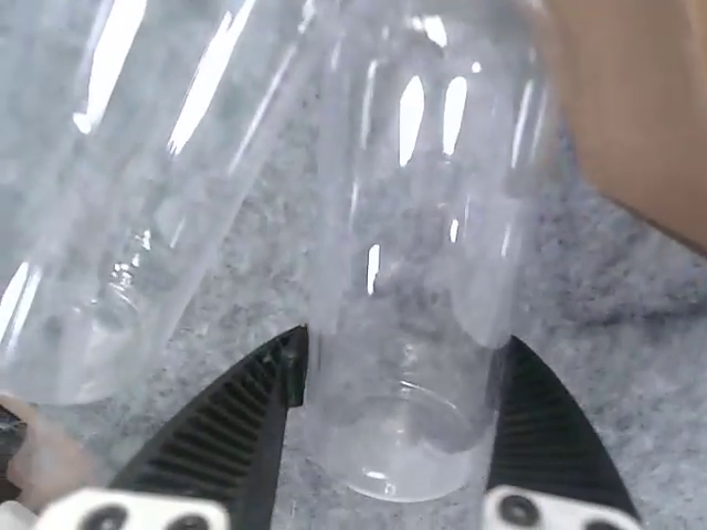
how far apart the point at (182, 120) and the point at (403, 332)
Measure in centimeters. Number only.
7.4
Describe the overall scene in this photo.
A gripper with two black ribbed fingers is closed around or positioned at a clear, see-through cylindrical container. Another clear container lies at an angle to the left, and a brown shape fills the upper right corner. The surface behind them is mottled grey.
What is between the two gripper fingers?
A clear cylindrical container
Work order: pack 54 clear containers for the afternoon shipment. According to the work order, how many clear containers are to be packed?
The work order calls for 54 clear containers.
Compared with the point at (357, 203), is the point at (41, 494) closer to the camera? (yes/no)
no
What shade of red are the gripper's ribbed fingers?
They are black, not red.
